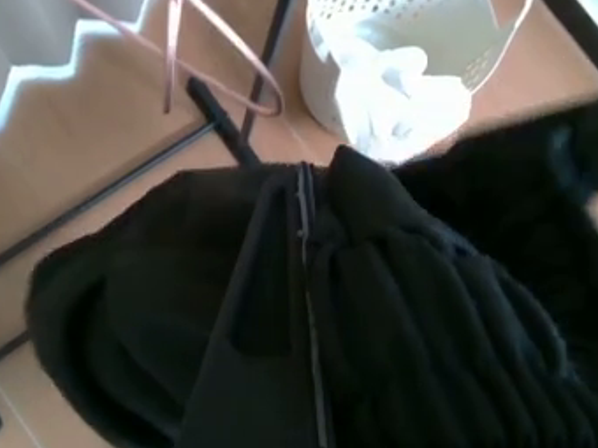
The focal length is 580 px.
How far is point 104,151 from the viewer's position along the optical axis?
1292mm

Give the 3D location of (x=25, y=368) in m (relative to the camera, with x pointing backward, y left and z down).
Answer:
(-1.166, 0.553, 0.290)

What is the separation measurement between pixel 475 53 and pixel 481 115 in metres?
0.287

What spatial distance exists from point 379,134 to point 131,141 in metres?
0.585

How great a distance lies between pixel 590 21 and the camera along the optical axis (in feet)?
5.070

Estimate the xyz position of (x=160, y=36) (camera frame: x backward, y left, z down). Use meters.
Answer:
(-1.373, 0.332, -0.455)

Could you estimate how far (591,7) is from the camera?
152.5 centimetres

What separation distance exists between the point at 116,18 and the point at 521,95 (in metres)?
1.038

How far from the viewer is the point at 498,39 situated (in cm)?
117.4

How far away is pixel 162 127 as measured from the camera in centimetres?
132.8

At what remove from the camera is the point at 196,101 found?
4.418ft

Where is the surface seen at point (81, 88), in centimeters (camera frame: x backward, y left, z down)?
(-131.2, 50.0, -31.4)

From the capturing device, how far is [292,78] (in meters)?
1.414

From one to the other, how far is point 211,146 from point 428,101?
506mm

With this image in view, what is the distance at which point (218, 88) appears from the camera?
1.365 m

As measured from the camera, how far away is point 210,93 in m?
1.351

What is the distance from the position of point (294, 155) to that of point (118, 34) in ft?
1.666

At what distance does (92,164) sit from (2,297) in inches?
13.31
